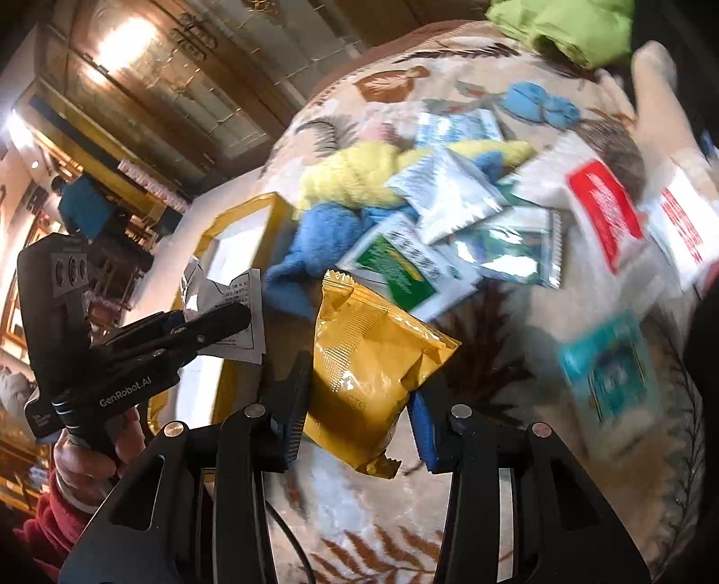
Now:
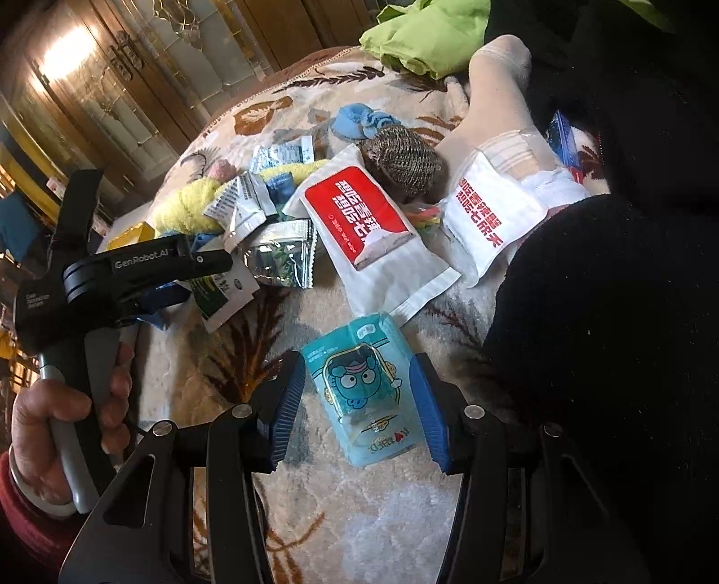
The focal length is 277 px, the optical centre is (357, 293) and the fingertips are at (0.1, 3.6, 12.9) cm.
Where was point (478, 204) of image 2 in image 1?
[683, 219]
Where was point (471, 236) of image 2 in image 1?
[677, 249]
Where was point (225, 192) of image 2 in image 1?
[422, 160]
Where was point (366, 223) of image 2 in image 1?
[617, 224]
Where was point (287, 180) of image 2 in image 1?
[495, 159]
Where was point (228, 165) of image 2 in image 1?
[392, 130]
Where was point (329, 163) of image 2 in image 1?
[560, 149]
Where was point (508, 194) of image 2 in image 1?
[707, 216]
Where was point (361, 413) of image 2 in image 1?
[618, 417]
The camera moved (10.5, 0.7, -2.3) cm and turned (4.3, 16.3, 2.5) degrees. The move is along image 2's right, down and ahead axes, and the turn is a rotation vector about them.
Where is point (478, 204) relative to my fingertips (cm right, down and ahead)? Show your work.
Match in image 1: (683, 219)
Lens distortion: too large to triangulate
Depth ≈ 15.4 cm
Right of the camera ≈ 7.5 cm
Down from the camera ≈ -5.6 cm
From the fingertips = (right, down, depth) - fingertips = (7.5, -5.6, 15.4) - (0.1, 3.6, 12.9) = (7.4, -9.2, 2.5) cm
Is that point where the fingertips would close? no
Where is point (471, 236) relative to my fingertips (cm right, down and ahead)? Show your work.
Match in image 1: (677, 249)
Lens distortion: too large to triangulate
Depth ≈ 16.2 cm
Right of the camera ≈ 7.2 cm
Down from the camera ≈ -3.6 cm
From the fingertips = (right, down, depth) - fingertips = (7.2, -3.6, 16.2) - (0.1, 3.6, 12.9) = (7.1, -7.2, 3.3) cm
Is that point where the fingertips would close? no
